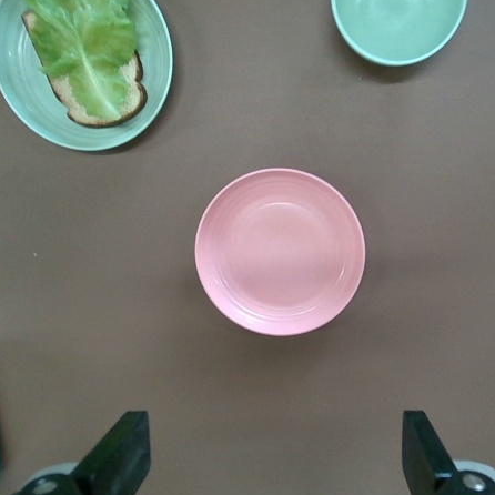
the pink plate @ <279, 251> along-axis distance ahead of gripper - 36 cm
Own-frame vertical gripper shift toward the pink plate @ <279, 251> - up
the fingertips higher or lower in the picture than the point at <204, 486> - higher
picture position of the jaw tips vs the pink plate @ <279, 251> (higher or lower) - lower
